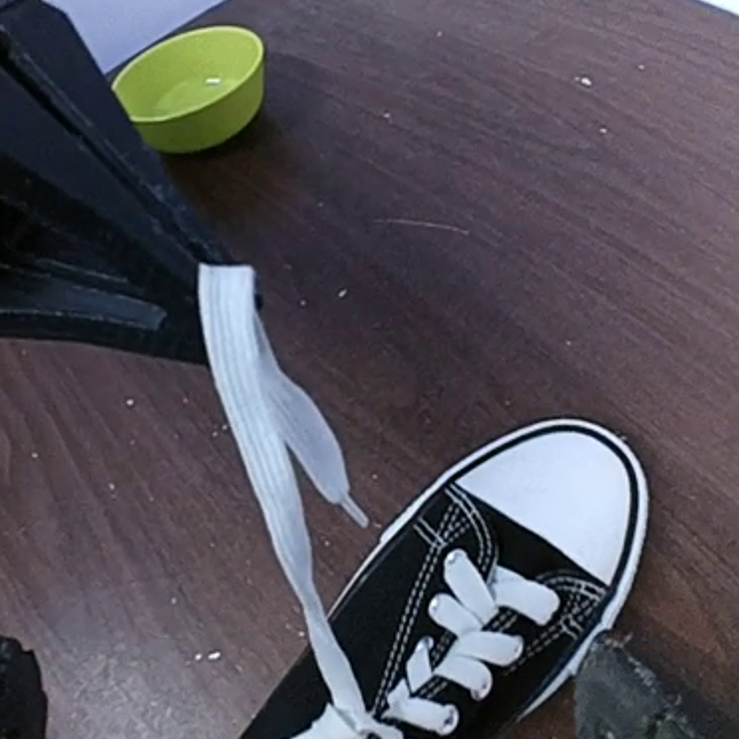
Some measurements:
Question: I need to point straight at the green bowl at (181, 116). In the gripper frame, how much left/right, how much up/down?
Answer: 7.5 centimeters left and 4.2 centimeters up

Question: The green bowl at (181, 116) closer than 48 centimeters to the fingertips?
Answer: yes

